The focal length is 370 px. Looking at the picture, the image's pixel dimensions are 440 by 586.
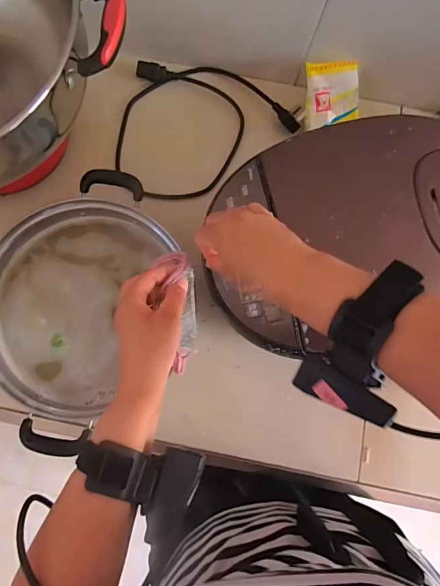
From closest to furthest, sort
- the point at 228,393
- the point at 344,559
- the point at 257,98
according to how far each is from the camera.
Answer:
the point at 344,559 < the point at 228,393 < the point at 257,98

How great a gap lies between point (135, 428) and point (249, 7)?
0.582m

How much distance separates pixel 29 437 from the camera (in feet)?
1.380

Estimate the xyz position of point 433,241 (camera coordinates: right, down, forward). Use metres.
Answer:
(0.196, -0.047, 0.360)

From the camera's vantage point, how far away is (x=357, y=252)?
0.354 metres

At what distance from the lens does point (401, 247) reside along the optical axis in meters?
0.356

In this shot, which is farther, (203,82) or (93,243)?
(203,82)

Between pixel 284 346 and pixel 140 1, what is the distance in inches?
21.13

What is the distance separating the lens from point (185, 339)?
0.387 m

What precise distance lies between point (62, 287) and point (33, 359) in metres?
0.100

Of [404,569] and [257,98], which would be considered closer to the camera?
[404,569]

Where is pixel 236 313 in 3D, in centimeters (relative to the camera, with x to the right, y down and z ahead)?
(1.6, 2.1, 38.3)

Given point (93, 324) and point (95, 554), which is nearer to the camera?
point (95, 554)

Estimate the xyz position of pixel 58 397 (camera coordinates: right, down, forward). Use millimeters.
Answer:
(-205, 133, 459)

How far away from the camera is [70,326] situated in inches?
18.63

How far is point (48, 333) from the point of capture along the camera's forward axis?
46.9cm

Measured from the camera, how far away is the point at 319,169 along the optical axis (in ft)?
1.262

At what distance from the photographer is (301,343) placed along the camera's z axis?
1.220ft

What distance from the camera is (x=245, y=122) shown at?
0.592 meters

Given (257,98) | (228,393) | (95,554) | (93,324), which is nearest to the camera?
(95,554)

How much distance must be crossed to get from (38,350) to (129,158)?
1.034ft

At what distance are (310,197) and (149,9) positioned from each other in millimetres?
418

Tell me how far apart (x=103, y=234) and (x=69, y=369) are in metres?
0.181
